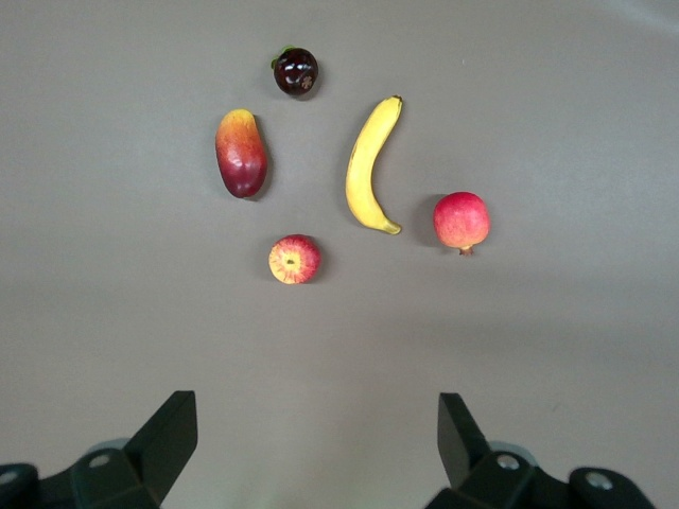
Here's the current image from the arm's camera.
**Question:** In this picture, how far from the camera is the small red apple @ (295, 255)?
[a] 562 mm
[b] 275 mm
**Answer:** [a] 562 mm

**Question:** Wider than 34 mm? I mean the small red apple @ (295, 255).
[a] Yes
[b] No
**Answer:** [a] Yes

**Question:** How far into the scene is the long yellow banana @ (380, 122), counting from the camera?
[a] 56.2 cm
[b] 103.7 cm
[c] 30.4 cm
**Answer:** [a] 56.2 cm

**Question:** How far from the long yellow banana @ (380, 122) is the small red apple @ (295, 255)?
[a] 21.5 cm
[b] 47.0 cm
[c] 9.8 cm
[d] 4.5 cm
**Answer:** [a] 21.5 cm

